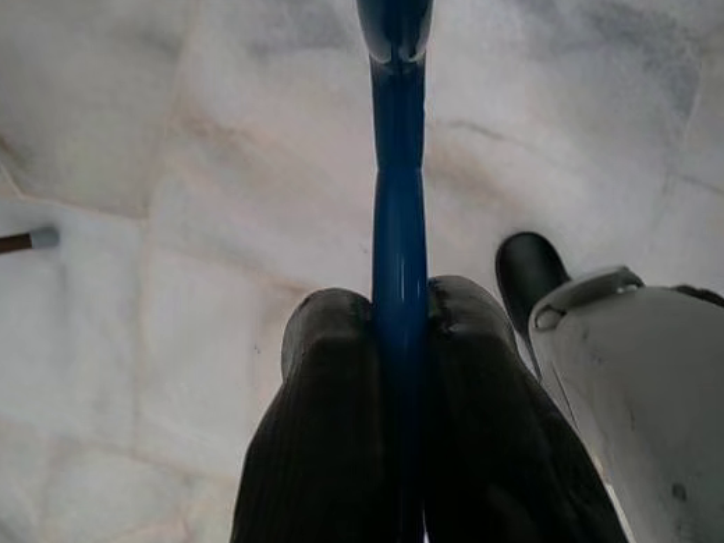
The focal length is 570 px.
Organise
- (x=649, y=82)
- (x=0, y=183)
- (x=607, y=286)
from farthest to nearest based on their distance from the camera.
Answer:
(x=0, y=183) → (x=649, y=82) → (x=607, y=286)

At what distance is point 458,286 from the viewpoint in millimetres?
91

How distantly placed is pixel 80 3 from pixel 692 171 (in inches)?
27.41

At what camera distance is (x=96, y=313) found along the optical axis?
2.199ft

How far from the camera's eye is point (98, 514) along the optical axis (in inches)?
27.61

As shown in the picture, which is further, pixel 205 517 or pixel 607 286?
pixel 205 517

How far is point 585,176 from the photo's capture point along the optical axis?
592 mm

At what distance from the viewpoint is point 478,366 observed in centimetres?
6.9

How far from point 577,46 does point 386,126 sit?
0.577 m

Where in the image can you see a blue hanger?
(391,109)

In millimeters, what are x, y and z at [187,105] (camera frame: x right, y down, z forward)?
(-198, -188, 633)

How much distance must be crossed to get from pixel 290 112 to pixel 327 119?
0.141ft

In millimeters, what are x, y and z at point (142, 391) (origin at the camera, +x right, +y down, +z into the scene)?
(-265, 146, 674)

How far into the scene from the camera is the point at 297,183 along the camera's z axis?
0.626 metres

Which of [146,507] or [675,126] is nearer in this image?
[675,126]

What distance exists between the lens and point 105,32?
0.638m

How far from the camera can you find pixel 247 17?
617mm

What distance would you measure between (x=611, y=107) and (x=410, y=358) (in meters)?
0.595
